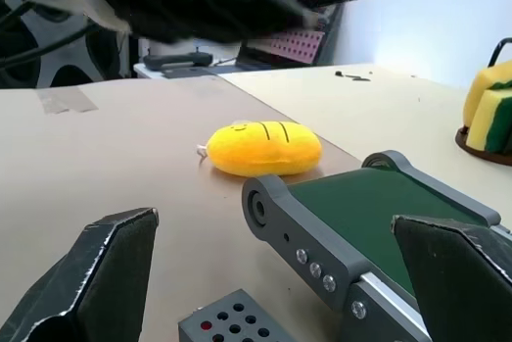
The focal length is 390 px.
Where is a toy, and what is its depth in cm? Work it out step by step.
Location: (250, 149)
Endpoints: (204, 151), (320, 145)
Apparent size = sqrt((320 - 204)**2 + (151 - 145)**2) = 116 px
True size ~ 11.0 cm
Distance = focal length * true size / apparent size = 390 * 11.0 / 116 = 37.0 cm
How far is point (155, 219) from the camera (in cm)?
10.2
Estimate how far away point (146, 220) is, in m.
0.093
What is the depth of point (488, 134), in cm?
43.9
